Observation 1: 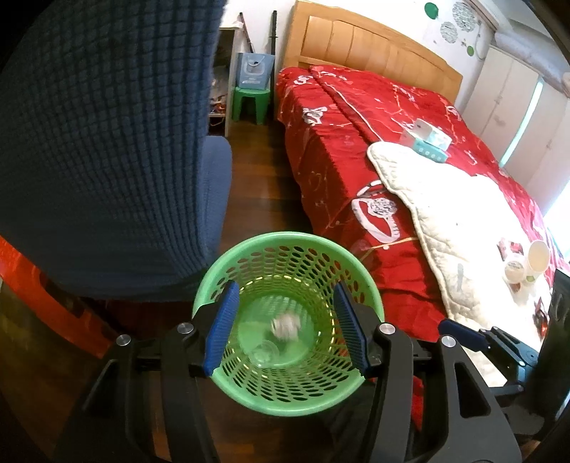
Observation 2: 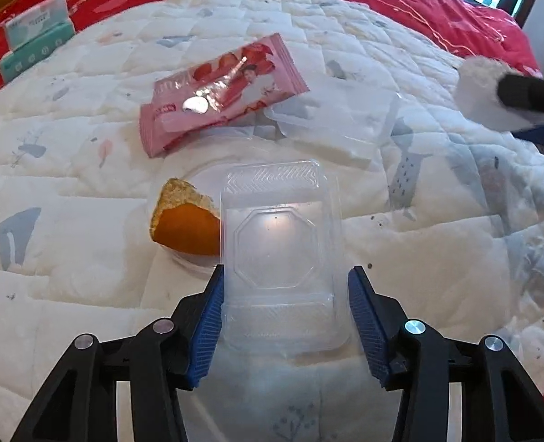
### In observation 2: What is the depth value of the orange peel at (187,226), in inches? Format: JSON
{"estimate_in": 5.3}

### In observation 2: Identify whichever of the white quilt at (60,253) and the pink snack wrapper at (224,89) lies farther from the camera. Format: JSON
{"estimate": "pink snack wrapper"}

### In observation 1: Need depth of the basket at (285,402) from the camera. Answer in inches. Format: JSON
{"estimate_in": 9.1}

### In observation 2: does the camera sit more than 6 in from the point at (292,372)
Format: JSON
{"estimate": false}

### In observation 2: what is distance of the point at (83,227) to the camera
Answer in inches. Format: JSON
{"estimate_in": 5.8}

